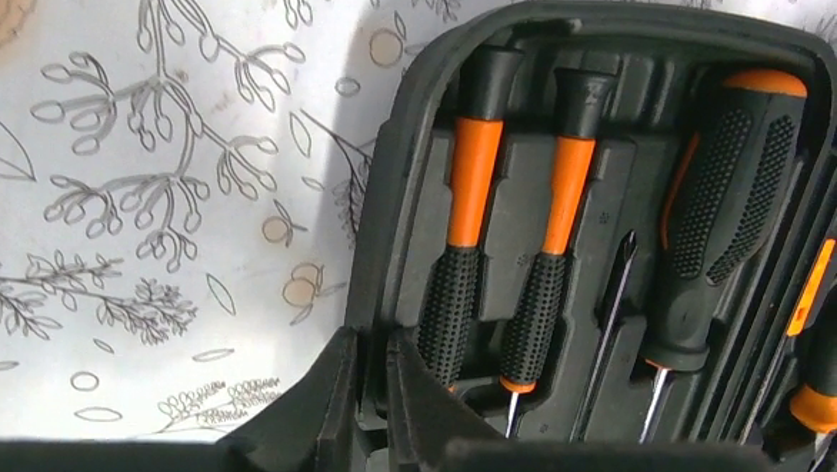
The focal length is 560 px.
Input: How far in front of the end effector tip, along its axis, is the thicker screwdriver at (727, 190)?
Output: I'd say 38 mm.
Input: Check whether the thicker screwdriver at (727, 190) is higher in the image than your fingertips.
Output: Yes.
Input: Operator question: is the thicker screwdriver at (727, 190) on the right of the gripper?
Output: yes
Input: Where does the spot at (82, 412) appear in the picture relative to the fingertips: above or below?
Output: In the picture, the spot at (82, 412) is below the fingertips.
